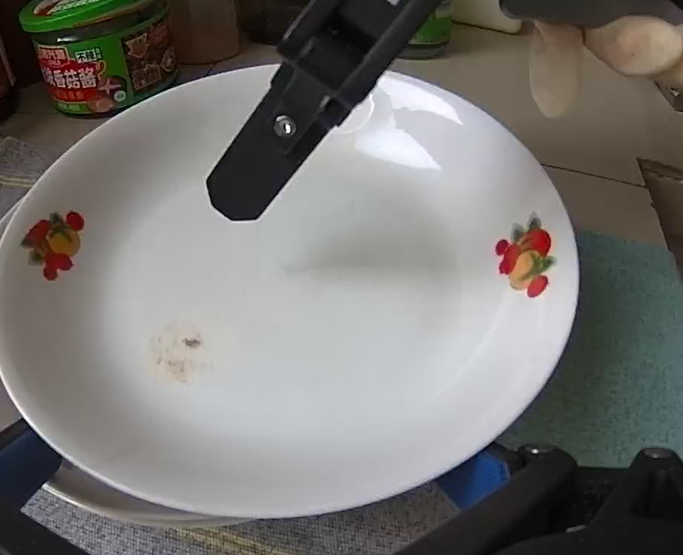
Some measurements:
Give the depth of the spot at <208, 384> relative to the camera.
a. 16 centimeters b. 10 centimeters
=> a
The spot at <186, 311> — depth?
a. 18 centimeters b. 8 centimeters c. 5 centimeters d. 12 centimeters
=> a
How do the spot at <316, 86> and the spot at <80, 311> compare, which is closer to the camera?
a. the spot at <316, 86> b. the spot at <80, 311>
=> a
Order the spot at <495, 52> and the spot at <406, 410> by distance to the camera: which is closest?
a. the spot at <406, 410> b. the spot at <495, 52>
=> a
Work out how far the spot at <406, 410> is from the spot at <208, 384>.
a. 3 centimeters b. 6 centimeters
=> b
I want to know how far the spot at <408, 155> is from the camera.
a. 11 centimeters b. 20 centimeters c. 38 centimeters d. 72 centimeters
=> b
